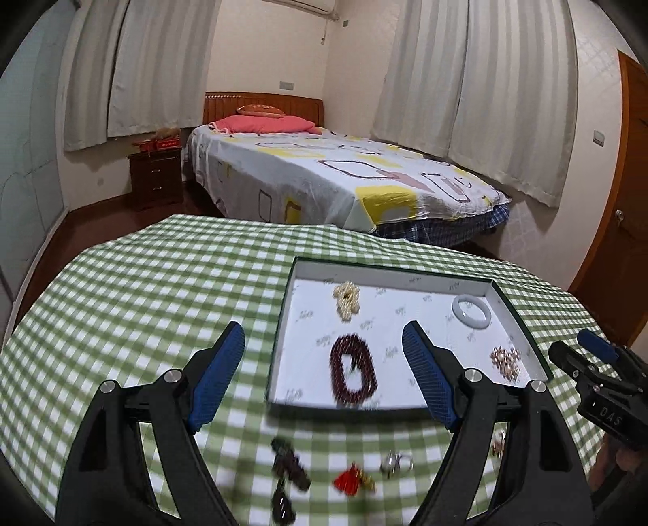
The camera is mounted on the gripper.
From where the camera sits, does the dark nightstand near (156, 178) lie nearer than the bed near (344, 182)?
No.

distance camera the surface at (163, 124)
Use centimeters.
160.7 centimeters.

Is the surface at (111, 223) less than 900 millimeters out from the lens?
No.

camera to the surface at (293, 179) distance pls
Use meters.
0.685 meters.

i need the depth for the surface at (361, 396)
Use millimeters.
207 millimeters.

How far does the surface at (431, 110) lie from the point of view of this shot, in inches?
59.5 inches.

